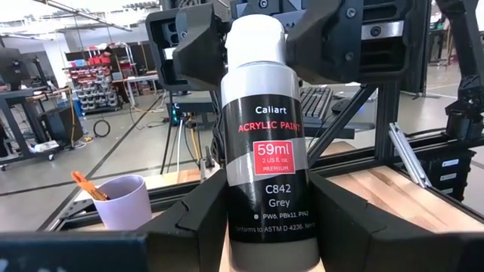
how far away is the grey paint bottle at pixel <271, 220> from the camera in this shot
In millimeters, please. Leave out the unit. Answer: 83
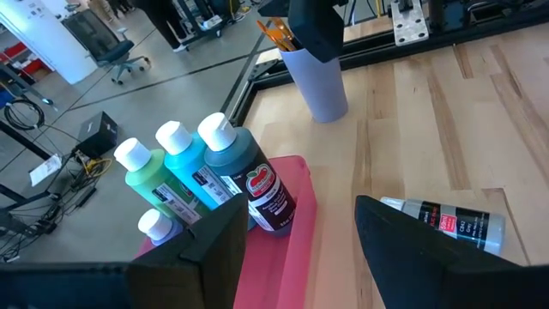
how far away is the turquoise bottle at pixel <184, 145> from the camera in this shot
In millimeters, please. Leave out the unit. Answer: 266
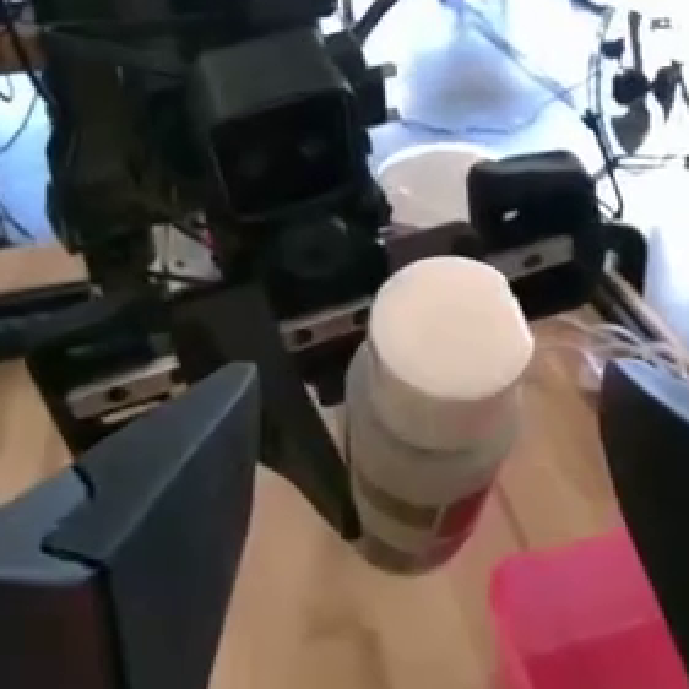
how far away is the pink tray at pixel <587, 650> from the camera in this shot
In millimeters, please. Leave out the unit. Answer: 394
